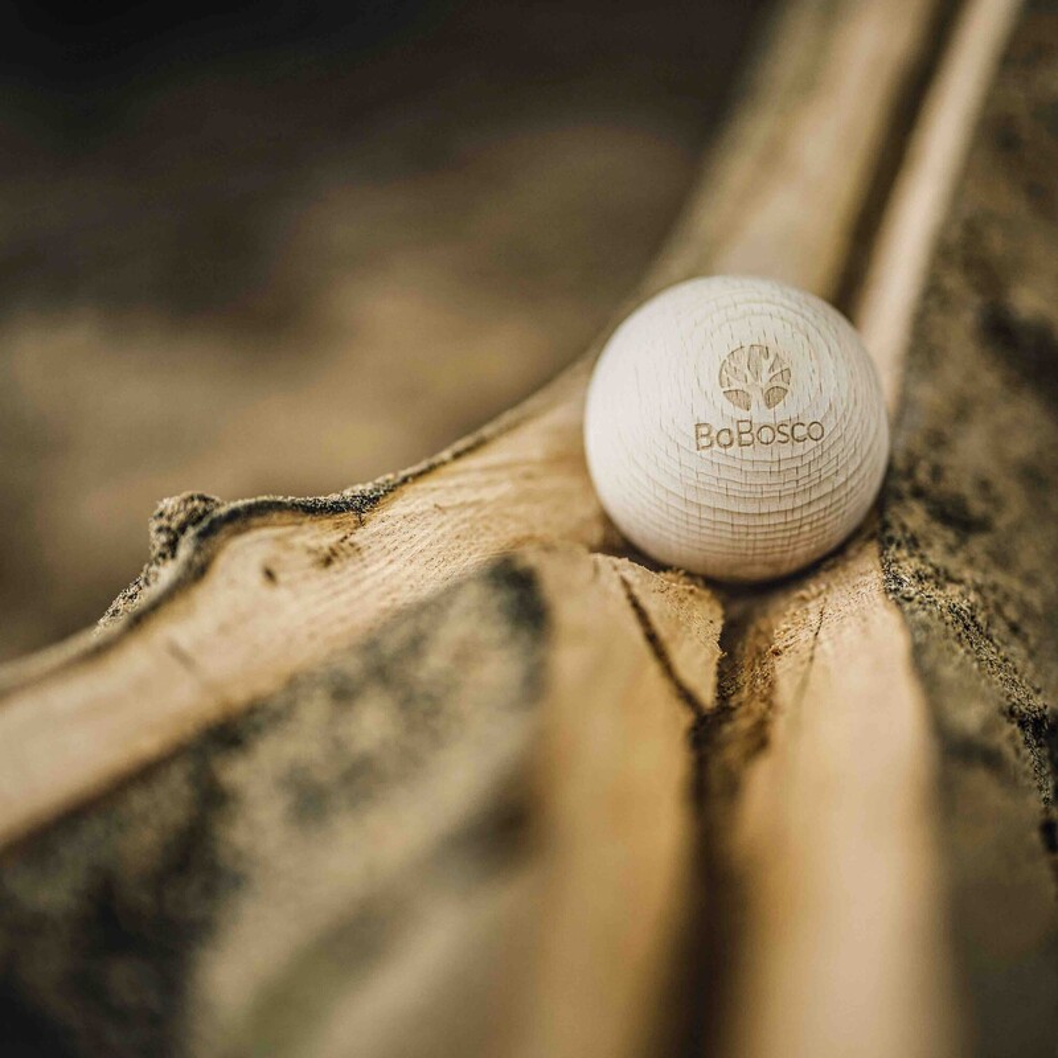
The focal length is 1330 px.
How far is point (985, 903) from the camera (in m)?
0.18
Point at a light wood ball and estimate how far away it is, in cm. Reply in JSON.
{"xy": [735, 427], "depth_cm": 21.3}
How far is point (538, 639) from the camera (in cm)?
18.9
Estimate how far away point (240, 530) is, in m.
0.20
